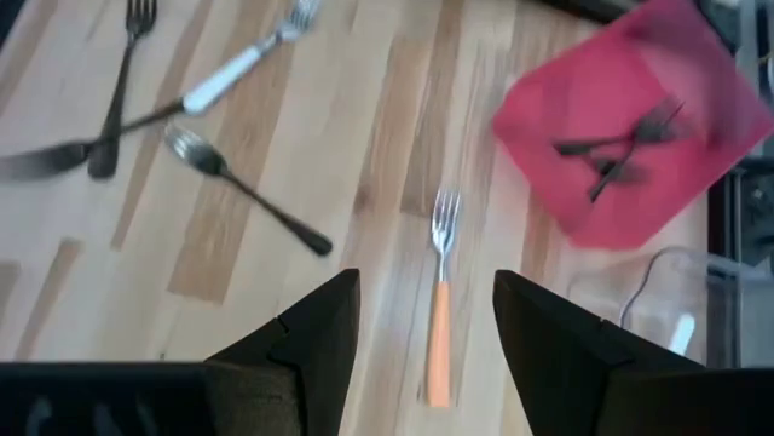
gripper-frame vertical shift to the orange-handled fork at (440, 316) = down by 151 millimetres
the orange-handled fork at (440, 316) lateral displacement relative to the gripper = right by 33 millimetres
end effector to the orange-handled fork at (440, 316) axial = 206 millimetres
